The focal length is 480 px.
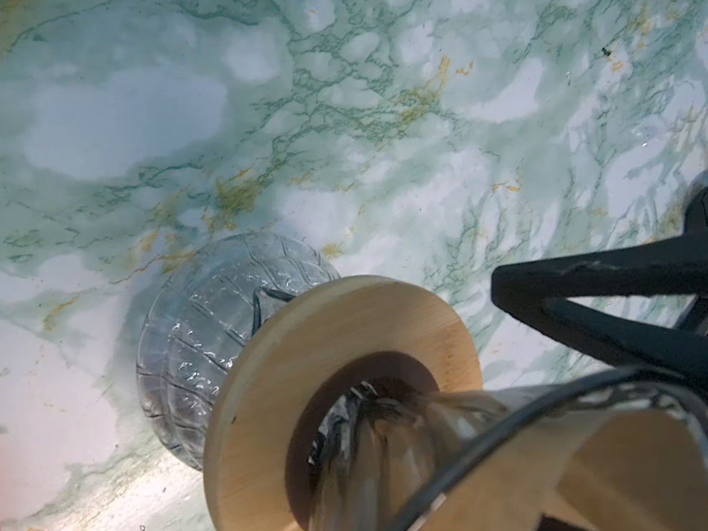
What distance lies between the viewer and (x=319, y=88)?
240mm

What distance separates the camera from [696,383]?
13.8 cm

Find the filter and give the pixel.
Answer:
[633,467]

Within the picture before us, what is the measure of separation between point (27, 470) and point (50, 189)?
0.113 metres

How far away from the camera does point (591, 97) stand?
36.4 cm

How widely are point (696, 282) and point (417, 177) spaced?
0.182 metres

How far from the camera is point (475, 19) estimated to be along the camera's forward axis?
0.292 meters

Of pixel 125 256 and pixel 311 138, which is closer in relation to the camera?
pixel 125 256

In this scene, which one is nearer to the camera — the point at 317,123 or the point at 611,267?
the point at 611,267

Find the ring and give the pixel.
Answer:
[375, 319]

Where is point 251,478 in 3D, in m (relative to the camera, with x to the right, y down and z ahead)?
(-0.028, 0.055, 0.125)

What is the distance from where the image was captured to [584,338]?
0.468 ft

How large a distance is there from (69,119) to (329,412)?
146 millimetres

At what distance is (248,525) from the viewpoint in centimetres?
12.7

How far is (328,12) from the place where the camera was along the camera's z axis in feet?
0.776

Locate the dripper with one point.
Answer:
(352, 502)

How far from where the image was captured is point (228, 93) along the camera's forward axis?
0.699ft

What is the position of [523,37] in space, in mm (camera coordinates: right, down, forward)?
(99, -128, 317)

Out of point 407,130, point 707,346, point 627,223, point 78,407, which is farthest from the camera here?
point 627,223

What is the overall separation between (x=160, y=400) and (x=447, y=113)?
0.702 ft
